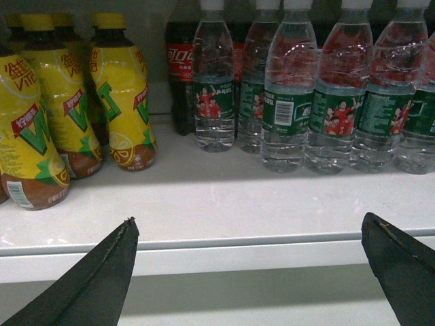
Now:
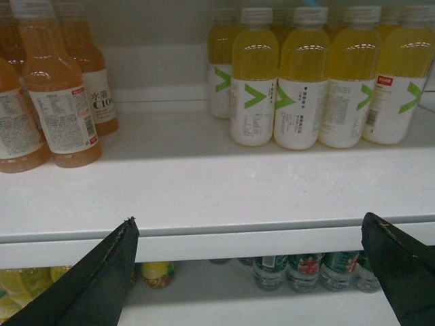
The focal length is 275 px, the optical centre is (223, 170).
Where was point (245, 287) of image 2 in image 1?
[249, 170]
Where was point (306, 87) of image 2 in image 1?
out of view
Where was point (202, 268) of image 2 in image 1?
[192, 156]
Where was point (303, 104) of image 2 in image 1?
out of view
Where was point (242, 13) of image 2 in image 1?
out of view
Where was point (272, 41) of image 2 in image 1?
out of view
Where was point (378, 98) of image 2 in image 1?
out of view
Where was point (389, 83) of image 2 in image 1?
out of view
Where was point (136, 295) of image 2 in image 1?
[101, 176]
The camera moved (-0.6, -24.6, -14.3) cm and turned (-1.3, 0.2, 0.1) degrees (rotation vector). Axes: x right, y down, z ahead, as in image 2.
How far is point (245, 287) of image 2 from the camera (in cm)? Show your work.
Match in image 1: (249, 170)
Lens distortion: small
Without the rotation = (249, 170) rotated by (1.3, -0.2, -0.1) degrees = (248, 164)
Parallax in y = 164 - 287 = -123 px
Pixels from centre = 164 - 170 = -6 px
Depth = (focal length * move down - pixels from centre * move ahead) / parallax = (275 * (-24.6) - (-6) * (-14.3)) / (-123) = (-6765 - 85.8) / (-123) = -6850.8 / (-123) = 55.7 cm
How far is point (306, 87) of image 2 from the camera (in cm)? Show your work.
Match in image 1: out of view, so can't triangulate
Depth ~ 35.4 cm
